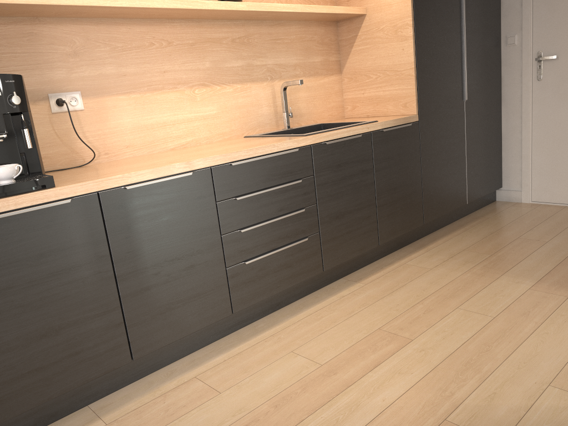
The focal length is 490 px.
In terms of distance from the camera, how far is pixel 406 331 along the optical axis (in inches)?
85.5

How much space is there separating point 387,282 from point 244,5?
1.66 meters

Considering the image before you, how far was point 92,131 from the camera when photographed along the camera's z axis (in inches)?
92.2

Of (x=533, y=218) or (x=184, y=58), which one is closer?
(x=184, y=58)

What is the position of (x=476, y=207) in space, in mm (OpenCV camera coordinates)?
(1528, -42, 3911)

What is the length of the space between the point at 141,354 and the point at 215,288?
0.42 m

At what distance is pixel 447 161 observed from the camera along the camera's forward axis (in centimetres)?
344

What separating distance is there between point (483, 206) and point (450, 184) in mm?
671

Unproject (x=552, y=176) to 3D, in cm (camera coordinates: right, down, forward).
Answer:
(206, -28, 378)

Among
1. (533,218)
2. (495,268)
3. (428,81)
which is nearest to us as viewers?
(495,268)

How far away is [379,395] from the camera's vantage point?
175 cm

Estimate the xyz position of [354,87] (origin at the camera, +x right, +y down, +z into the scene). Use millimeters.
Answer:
(493, -876, 3430)

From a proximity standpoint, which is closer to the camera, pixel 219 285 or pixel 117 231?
pixel 117 231

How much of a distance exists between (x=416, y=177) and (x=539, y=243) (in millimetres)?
847

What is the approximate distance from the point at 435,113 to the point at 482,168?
32.1 inches

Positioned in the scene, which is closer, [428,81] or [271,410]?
[271,410]

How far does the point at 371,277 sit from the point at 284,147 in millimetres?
951

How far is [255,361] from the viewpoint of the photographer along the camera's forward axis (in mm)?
2064

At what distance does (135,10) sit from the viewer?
7.30ft

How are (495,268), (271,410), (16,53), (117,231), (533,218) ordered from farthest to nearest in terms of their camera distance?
(533,218), (495,268), (16,53), (117,231), (271,410)

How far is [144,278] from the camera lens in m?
1.95

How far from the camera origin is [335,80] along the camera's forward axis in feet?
11.3

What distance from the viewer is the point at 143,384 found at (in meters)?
1.99
